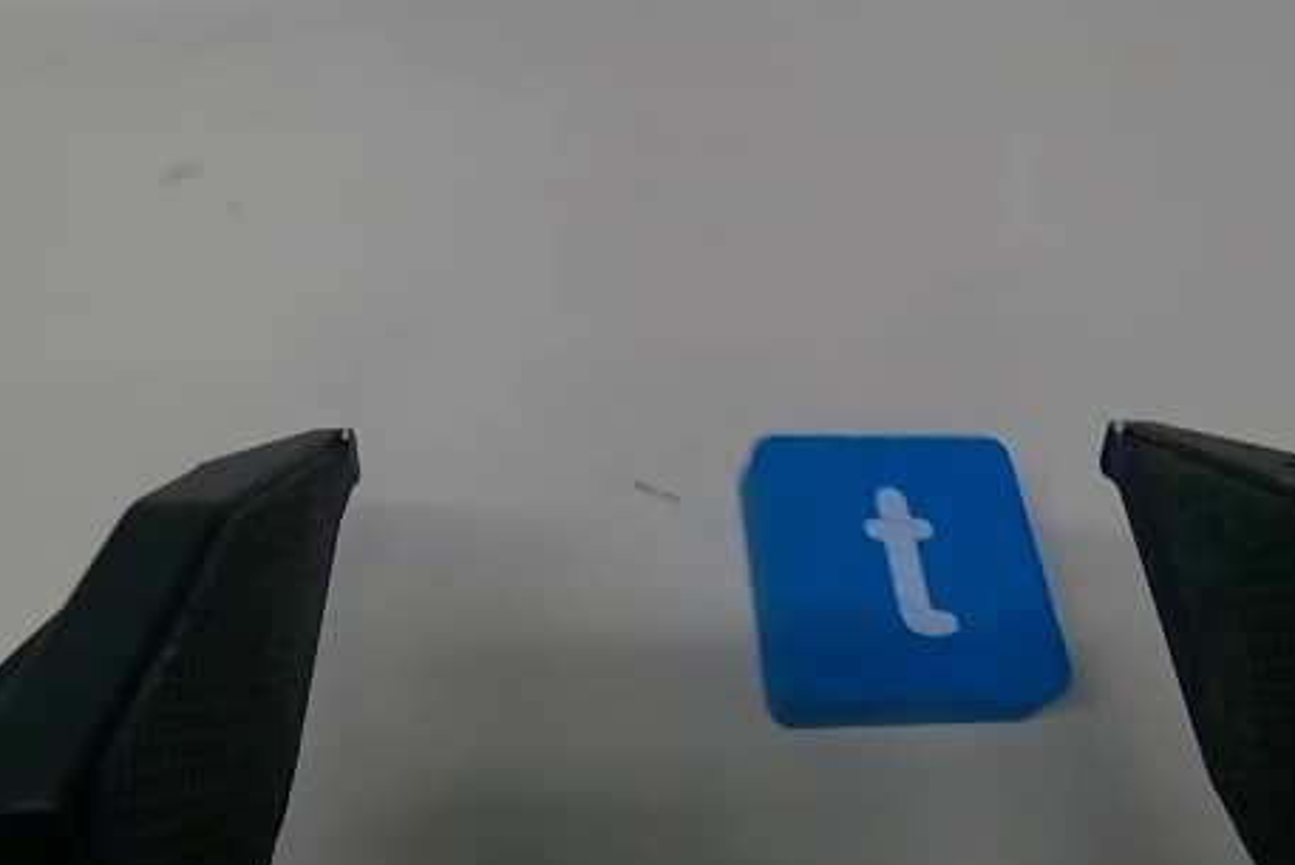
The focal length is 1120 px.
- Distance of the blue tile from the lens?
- It's about 122 mm away.
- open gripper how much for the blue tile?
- I'd put it at 32 mm.
